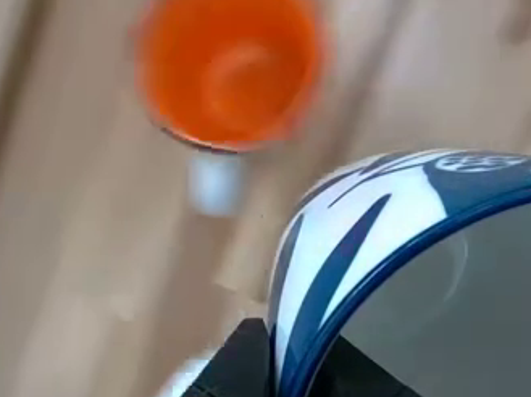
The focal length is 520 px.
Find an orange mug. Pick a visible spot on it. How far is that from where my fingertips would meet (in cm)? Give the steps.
Where the fingertips would meet: at (289, 345), depth ≈ 11.0 cm
Orange mug: at (231, 37), depth ≈ 26.7 cm
Ahead = object depth − fingertip depth = 26.7 − 11.0 = 15.7 cm
Right of the fingertips ≈ -1.5 cm
Down from the fingertips ≈ -13.0 cm
Straight-line distance = √(ahead² + right² + down²) = √(15.7² + (-1.5)² + (-13.0)²) = 20.4 cm
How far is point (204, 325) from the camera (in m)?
0.350
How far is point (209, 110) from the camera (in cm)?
24.9
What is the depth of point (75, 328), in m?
0.360
